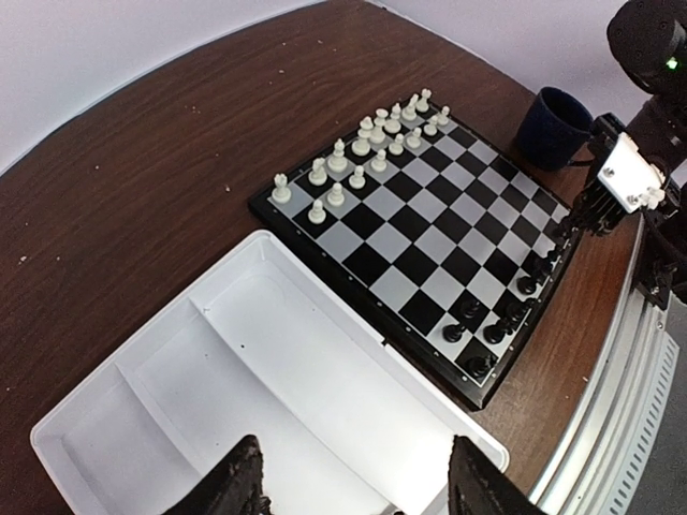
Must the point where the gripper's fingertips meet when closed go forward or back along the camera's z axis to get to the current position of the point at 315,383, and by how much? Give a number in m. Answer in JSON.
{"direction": "forward", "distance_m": 0.183}

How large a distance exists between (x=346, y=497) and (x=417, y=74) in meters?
0.544

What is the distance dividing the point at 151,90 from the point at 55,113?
0.516ft

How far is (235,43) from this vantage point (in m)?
0.484

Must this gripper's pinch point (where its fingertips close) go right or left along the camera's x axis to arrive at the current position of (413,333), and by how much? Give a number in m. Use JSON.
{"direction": "right", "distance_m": 0.049}

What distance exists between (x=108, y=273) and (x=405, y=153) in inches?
13.06

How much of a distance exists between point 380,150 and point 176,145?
0.774 feet

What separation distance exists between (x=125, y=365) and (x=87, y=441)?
80mm

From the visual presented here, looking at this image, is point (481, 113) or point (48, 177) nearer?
point (48, 177)

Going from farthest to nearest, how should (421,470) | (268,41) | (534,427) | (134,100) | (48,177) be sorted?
(268,41)
(134,100)
(48,177)
(534,427)
(421,470)

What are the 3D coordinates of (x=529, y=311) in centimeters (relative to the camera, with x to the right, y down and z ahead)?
(16.9, 4.1, 31.5)

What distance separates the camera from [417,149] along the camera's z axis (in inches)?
15.31

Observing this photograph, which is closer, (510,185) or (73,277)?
(73,277)

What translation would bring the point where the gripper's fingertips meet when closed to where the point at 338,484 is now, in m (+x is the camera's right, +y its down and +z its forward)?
(-0.012, 0.112, 0.149)

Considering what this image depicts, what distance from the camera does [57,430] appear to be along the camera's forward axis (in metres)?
0.207

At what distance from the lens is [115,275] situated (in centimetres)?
29.3

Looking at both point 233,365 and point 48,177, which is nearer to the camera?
point 233,365

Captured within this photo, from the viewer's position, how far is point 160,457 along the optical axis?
23.0cm

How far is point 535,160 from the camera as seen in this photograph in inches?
16.93

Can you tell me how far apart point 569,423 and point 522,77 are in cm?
57.3

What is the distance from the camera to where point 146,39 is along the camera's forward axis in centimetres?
41.3

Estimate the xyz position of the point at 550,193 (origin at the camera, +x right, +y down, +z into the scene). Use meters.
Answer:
(0.243, -0.092, 0.394)

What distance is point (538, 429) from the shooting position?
0.281m

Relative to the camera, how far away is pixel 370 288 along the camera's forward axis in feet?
1.005

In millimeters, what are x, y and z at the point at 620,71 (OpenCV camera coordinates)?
(440, -323, 420)

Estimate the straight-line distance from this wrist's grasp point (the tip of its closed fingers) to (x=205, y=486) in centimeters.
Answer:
4.4

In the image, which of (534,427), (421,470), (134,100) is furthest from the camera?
(134,100)
